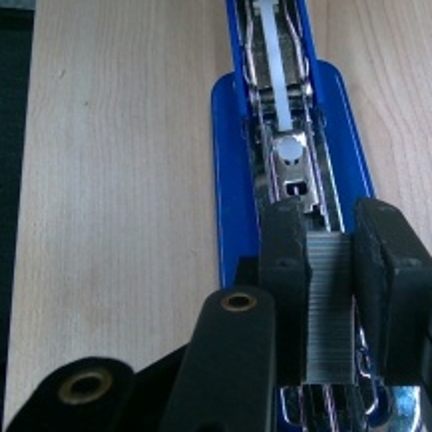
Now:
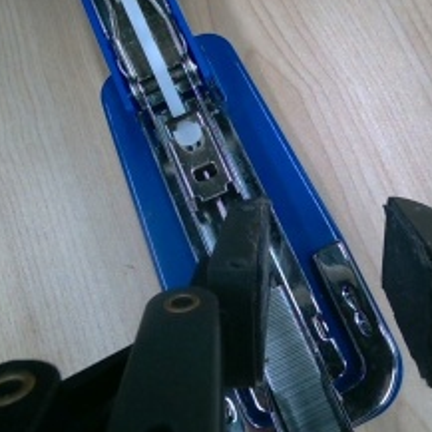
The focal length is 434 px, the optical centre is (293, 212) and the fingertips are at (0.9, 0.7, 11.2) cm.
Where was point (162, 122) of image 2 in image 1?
[267, 132]
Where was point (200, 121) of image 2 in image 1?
[303, 141]
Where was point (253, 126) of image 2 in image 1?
[344, 154]
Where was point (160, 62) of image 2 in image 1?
[280, 78]
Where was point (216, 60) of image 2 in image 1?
[325, 86]
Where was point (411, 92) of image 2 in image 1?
out of view
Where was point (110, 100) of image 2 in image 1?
[220, 95]
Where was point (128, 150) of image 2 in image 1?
[223, 145]
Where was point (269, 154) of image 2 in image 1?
[351, 183]
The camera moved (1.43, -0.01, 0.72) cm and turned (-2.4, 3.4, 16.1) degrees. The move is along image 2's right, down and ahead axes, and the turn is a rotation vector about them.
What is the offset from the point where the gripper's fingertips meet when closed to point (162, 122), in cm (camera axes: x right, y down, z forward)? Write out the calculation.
In image 1: (267, 132)
Lens distortion: small
Corrected for the turn = (267, 132) rotated by (2.4, -3.4, -16.1) degrees = (217, 127)
Disparity in x = 217 - 162 = 55 px
Pixels from centre = 217 - 293 = -76 px
Depth = (focal length × move right - pixels from centre × move ahead) / disparity = (434 × 1.43 - (-76) × 0.72) / 55 = (620.62 - (-54.72)) / 55 = 675.34 / 55 = 12.3 cm
Right of the camera = (x - centre x) × depth / focal length = (162 - 293) × 12.3 / 434 = -3.7 cm
Down from the camera = (y - centre y) × depth / focal length = (122 - 212) × 12.3 / 434 = -2.6 cm
Offset = (right, down, depth) - fingertips = (-3.7, -2.6, 12.3) - (0.9, 0.7, 11.2) = (-4.6, -3.3, 1.1) cm
Between the fingers? no
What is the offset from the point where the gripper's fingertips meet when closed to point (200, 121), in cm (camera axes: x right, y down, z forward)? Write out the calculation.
In image 1: (303, 141)
Lens distortion: small
Corrected for the turn = (303, 141) rotated by (2.4, -3.4, -16.1) degrees = (255, 126)
Disparity in x = 255 - 200 = 55 px
Pixels from centre = 255 - 293 = -38 px
Depth = (focal length × move right - pixels from centre × move ahead) / disparity = (434 × 1.43 - (-38) × 0.72) / 55 = (620.62 - (-27.36)) / 55 = 647.98 / 55 = 11.8 cm
Right of the camera = (x - centre x) × depth / focal length = (200 - 293) × 11.8 / 434 = -2.5 cm
Down from the camera = (y - centre y) × depth / focal length = (121 - 212) × 11.8 / 434 = -2.5 cm
Offset = (right, down, depth) - fingertips = (-2.5, -2.5, 11.8) - (0.9, 0.7, 11.2) = (-3.4, -3.2, 0.6) cm
Between the fingers? no
